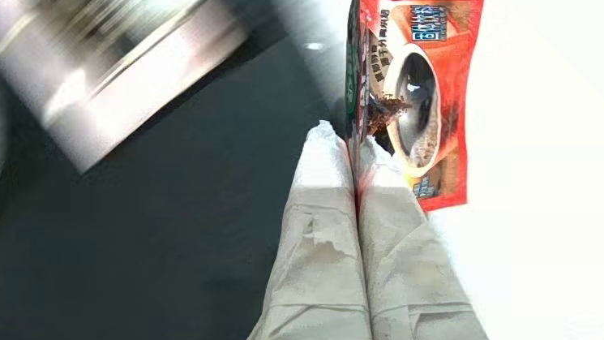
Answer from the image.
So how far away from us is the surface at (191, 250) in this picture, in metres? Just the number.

0.196

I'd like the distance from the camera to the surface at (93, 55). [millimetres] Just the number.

181

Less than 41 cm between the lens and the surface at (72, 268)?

Yes.

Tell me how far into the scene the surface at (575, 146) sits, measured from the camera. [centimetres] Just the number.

19.4

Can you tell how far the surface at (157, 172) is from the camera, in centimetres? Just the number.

19.2

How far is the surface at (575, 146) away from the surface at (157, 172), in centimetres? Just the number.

15.4

